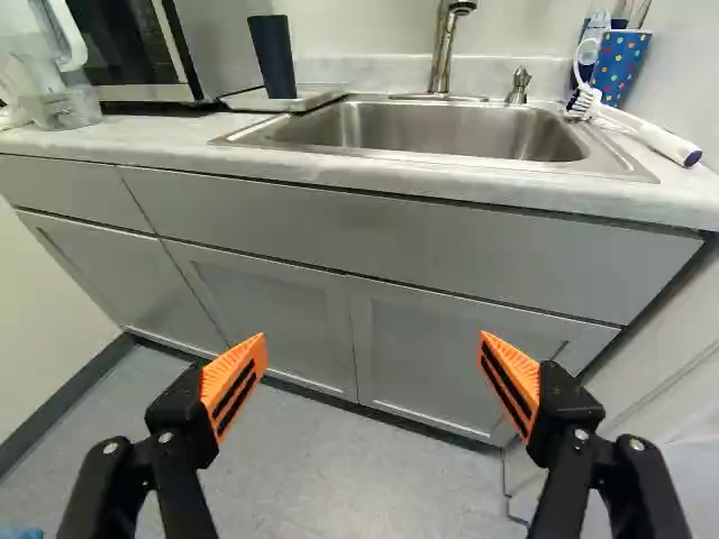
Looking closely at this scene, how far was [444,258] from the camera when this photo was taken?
0.426m

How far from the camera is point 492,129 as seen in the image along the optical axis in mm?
672

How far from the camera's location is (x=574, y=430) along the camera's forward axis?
105 millimetres

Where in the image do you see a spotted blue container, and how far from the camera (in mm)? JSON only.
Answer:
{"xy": [620, 66], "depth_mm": 521}

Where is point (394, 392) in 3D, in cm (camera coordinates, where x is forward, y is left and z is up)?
(78.6, -7.3, -32.6)

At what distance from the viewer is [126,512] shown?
0.094m

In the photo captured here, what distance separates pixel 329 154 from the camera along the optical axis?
0.397 meters

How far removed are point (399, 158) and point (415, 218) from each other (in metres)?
0.086

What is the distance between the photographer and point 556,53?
2.144 feet

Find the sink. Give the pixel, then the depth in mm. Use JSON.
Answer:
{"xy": [417, 129], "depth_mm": 724}

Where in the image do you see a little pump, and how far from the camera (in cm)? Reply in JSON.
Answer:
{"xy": [518, 84], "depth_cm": 62.9}

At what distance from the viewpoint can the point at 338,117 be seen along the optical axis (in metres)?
0.736

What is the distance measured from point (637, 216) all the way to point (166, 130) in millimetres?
798

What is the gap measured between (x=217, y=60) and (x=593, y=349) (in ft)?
3.244

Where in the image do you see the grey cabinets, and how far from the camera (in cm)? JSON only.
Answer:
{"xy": [270, 320], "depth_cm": 71.3}

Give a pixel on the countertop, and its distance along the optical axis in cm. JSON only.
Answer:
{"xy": [145, 135], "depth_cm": 51.8}

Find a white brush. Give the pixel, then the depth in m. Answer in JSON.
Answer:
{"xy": [645, 131], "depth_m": 0.401}

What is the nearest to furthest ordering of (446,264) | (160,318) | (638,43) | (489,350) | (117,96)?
(489,350) < (446,264) < (638,43) < (117,96) < (160,318)

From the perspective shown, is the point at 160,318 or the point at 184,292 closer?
the point at 184,292

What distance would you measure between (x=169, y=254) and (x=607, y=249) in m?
0.862

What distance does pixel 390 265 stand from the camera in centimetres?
46.9

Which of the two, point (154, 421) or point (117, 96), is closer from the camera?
point (154, 421)

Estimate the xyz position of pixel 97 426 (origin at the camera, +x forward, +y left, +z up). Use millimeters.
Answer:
(912, 958, -507)
